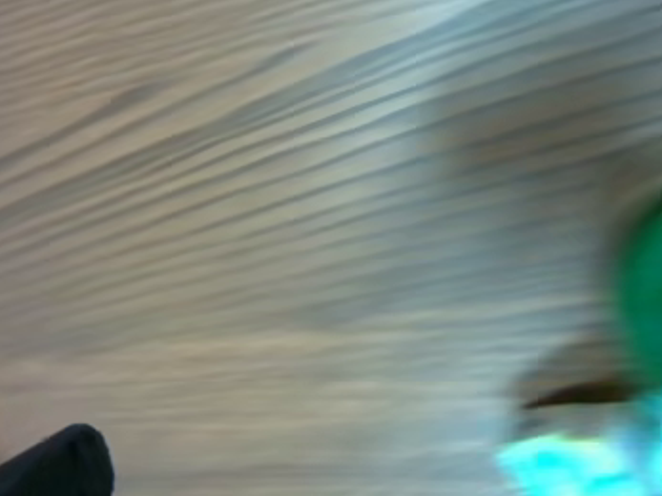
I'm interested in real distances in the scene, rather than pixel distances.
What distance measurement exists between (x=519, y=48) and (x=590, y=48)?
0.084 feet

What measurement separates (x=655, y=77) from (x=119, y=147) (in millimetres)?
226

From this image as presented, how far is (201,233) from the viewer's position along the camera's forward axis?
0.954 ft

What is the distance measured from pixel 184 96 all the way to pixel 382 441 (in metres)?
0.181

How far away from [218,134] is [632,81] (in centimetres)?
16.9

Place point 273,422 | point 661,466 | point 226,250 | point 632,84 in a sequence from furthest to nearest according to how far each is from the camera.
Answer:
point 273,422
point 226,250
point 661,466
point 632,84

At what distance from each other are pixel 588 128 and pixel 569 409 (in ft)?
0.399

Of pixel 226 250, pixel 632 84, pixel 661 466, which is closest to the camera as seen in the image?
pixel 632 84

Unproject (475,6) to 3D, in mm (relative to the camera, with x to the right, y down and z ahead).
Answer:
(54, -89, 222)

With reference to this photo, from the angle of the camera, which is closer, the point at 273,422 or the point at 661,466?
the point at 661,466

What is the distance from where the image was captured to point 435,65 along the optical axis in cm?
23.4

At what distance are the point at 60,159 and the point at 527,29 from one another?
8.53 inches

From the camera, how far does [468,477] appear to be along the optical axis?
28.8 centimetres

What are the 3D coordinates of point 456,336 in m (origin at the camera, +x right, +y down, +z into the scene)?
(0.055, 0.039, 0.267)

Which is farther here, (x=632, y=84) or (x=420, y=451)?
(x=420, y=451)

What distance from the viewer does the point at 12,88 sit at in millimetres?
298

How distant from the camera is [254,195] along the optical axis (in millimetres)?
276

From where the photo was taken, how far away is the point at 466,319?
0.863 feet

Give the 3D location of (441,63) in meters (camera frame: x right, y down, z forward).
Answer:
(0.043, -0.071, 0.233)

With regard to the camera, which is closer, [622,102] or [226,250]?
[622,102]

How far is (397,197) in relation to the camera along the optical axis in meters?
0.255

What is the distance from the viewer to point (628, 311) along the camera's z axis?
0.504ft

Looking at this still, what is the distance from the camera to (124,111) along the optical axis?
0.283 m
